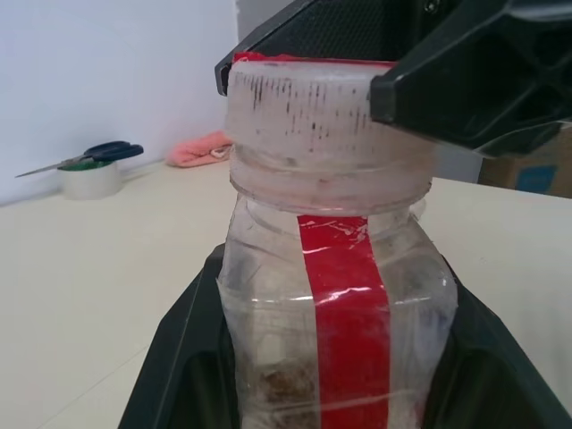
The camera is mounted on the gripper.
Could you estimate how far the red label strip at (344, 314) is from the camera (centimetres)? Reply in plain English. Estimated at 5.6 cm.
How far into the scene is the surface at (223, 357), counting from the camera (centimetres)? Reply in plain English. Maybe 5.9 cm.
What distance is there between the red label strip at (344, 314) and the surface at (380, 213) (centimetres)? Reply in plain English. My estimate is 1.8 cm.
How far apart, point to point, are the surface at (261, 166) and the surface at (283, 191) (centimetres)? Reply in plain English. About 0.6 cm, straight-line.
